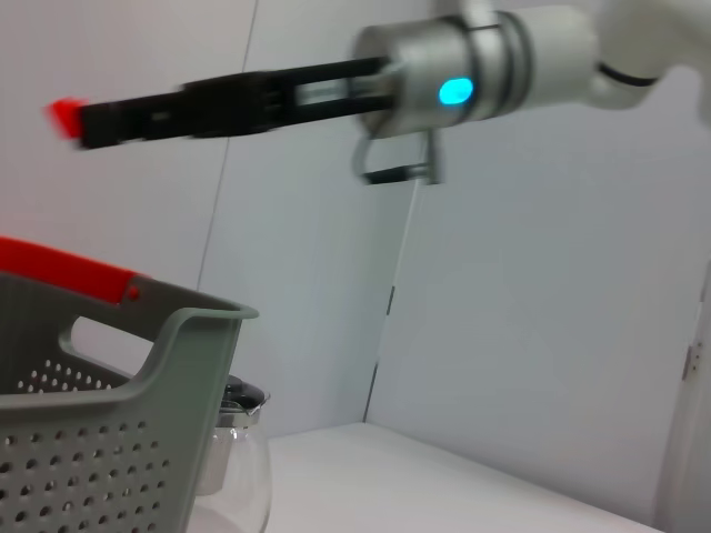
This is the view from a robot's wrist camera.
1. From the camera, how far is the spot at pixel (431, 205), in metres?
1.014 metres
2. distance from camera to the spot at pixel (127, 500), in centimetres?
30.5 centimetres
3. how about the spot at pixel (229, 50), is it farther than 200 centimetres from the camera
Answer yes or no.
No
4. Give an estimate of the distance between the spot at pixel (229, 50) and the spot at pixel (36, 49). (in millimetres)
203 millimetres
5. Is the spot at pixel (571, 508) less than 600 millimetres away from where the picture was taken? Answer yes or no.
No
